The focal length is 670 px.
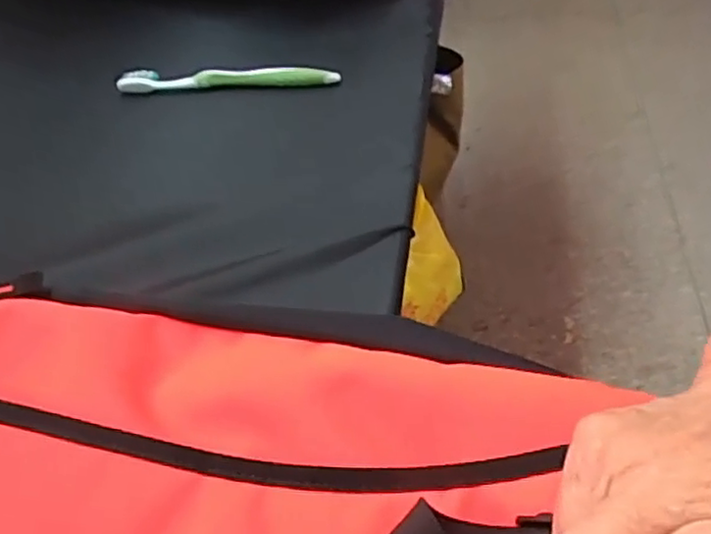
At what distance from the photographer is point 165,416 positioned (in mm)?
282

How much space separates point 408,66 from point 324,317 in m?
0.29

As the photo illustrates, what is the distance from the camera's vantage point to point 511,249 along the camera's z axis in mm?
1447

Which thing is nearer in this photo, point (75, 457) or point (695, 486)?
point (695, 486)

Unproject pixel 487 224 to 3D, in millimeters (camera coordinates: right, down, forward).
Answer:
(294, -95, 1494)

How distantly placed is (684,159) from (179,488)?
161.5cm

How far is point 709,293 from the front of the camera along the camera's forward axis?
1315 mm

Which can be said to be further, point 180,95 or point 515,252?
point 515,252

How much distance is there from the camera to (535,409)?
0.29m

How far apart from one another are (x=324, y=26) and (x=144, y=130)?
188 mm

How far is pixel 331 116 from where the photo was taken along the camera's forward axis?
0.58 metres

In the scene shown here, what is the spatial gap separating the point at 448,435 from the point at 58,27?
0.65 meters

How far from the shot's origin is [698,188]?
1.52 meters

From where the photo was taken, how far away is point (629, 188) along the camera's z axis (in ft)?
5.09

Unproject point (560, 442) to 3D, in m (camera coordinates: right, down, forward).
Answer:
(0.086, 0.074, 0.283)

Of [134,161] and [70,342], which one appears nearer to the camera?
[70,342]

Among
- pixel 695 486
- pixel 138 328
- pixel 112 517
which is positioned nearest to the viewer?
pixel 695 486

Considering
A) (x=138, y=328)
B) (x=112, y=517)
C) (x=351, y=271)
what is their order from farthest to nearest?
(x=351, y=271), (x=138, y=328), (x=112, y=517)

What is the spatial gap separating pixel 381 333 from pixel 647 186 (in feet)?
4.55

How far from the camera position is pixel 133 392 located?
288mm

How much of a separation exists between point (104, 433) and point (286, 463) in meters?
0.07

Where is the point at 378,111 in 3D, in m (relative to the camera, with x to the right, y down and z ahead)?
(0.019, -0.134, 0.578)

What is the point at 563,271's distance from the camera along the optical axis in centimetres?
140.2
